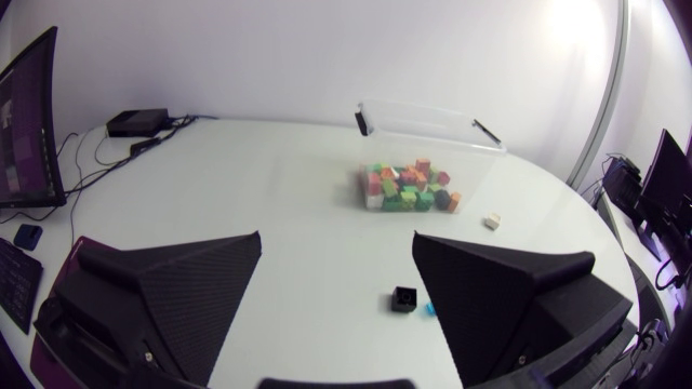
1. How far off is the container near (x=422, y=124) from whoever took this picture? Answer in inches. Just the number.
21.0
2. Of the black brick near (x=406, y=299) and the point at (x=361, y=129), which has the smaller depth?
black brick near (x=406, y=299)
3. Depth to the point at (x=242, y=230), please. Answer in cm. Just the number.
39.7
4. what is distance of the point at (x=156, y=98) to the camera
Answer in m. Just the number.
0.703
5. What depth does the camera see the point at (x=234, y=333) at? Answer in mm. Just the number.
250
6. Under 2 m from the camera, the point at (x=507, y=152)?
Yes.
